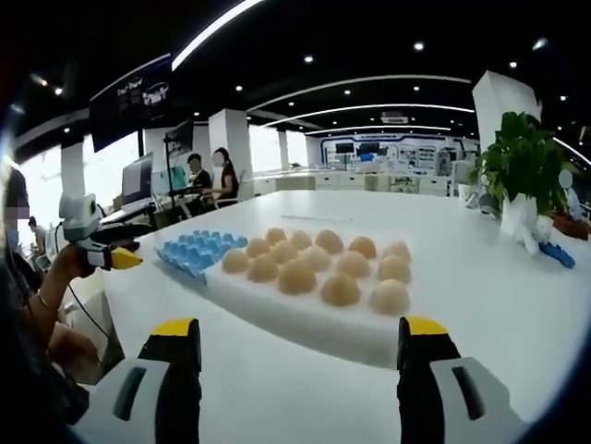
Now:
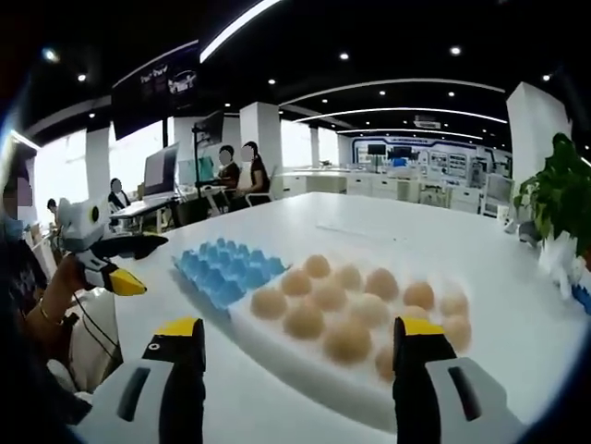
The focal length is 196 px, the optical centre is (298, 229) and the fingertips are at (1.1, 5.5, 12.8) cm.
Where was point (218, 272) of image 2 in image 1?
[195, 250]
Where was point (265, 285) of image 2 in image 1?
[234, 254]
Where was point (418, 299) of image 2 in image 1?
[363, 252]
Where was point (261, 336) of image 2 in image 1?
[230, 286]
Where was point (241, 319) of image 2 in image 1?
[214, 277]
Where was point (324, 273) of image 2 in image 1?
[283, 242]
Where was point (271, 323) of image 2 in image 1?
[238, 276]
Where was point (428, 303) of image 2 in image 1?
[370, 255]
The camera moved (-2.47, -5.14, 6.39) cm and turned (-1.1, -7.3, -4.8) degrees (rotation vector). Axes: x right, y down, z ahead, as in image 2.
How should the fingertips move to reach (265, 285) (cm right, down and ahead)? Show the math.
Match in image 1: (234, 254)
Lens distortion: small
With the camera's turn undone = (234, 254) rotated by (1.1, 7.3, 4.8) degrees = (259, 245)
Parallax in y = 245 - 285 = -40 px
Pixels from centre = 245 - 229 = 16 px
Depth = (focal length * move down - pixels from centre * move ahead) / parallax = (196 * (-5.14) - 16 * 6.39) / (-40) = (-1007.44 - 102.24) / (-40) = -1109.68 / (-40) = 27.7 cm
Right of the camera: about -4.9 cm
Down from the camera: about 8.2 cm
Offset = (right, down, depth) - fingertips = (-4.9, 8.2, 27.7) - (1.1, 5.5, 12.8) = (-6.0, 2.7, 14.9) cm
If I closed now, would that point be between the fingertips? no
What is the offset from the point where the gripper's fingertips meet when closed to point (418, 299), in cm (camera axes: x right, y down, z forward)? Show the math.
Match in image 1: (363, 252)
Lens distortion: too large to triangulate
Depth: about 19.3 cm
Right of the camera: about 14.5 cm
Down from the camera: about 8.4 cm
Offset = (right, down, depth) - fingertips = (14.5, 8.4, 19.3) - (1.1, 5.5, 12.8) = (13.4, 2.9, 6.5) cm
If I closed now, would that point be between the fingertips? no
